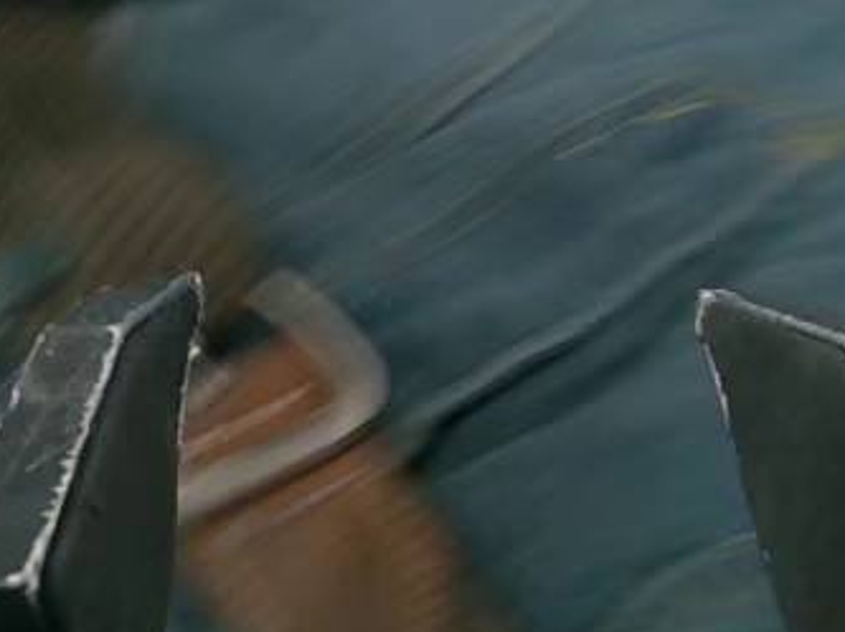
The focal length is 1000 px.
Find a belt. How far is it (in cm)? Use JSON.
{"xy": [320, 557], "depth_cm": 14.3}
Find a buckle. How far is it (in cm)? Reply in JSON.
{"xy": [298, 313], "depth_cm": 17.4}
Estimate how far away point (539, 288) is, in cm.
19.4
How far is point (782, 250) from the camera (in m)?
0.197
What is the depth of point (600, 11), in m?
0.259
